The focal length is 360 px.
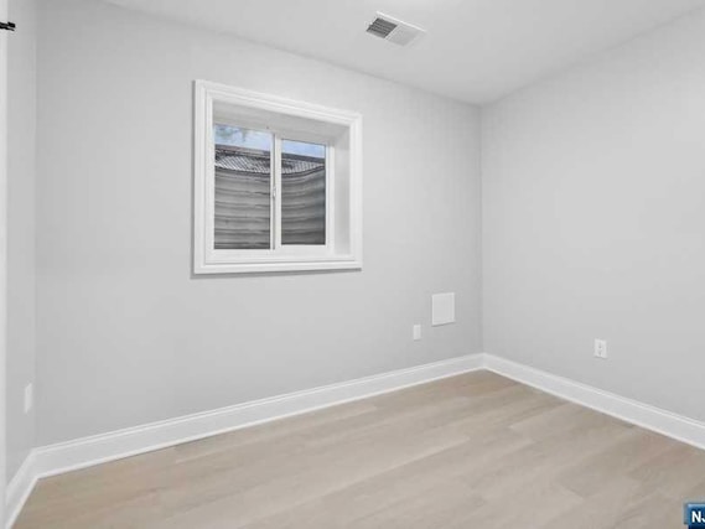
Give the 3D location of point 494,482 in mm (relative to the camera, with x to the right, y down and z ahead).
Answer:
(691, 1062, 1769)

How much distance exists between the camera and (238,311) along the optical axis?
7.58 feet

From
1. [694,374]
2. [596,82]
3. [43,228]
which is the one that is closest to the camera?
[43,228]

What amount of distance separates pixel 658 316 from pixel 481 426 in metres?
1.31

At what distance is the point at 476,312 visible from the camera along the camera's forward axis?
3.47 meters

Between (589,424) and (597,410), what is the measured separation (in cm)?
27

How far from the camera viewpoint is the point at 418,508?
158cm

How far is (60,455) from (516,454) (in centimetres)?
242

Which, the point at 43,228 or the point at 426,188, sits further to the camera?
the point at 426,188

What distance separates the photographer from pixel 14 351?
1532 mm

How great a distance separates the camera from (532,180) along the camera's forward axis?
120 inches

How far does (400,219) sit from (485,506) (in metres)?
2.01

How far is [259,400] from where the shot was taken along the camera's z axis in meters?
2.38

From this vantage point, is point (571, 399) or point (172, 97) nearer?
point (172, 97)

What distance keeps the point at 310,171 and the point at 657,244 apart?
2396 millimetres

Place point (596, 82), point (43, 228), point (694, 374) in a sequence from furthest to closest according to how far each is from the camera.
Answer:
point (596, 82), point (694, 374), point (43, 228)

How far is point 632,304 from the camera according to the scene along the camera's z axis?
2.43 meters

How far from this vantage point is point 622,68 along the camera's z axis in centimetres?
246

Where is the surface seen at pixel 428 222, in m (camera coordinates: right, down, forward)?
(0.66, -0.37, 3.16)

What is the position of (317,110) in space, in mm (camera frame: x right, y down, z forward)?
(-252, -1100, 2571)

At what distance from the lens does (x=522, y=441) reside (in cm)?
215

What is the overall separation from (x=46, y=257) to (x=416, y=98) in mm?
2826
